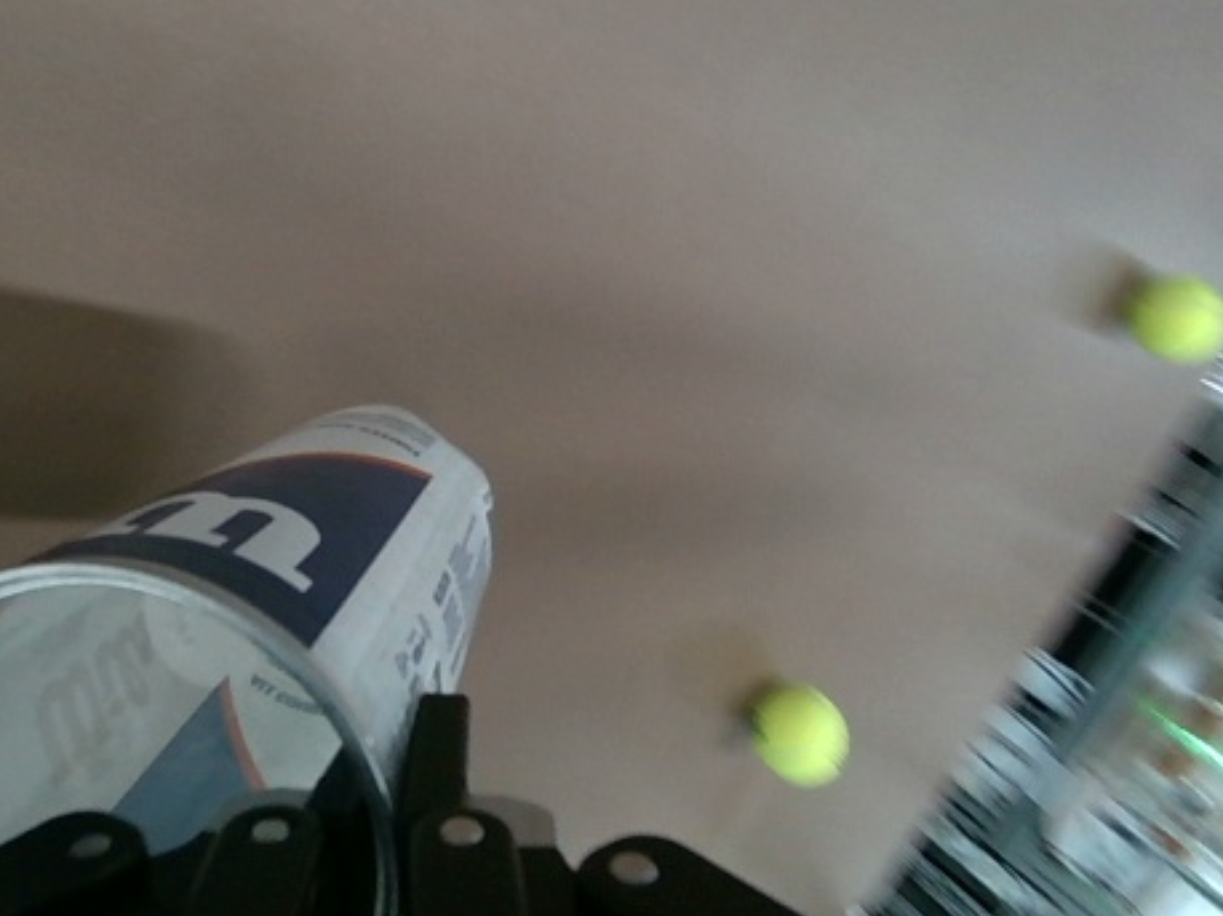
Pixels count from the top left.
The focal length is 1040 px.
Input: Which side of the frame should the arm head for if it wants to touch the ball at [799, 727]: left or right?
Output: right
Input: If the ball were pushed a little toward the right edge of the frame, would it get farther from the centre?
Output: yes
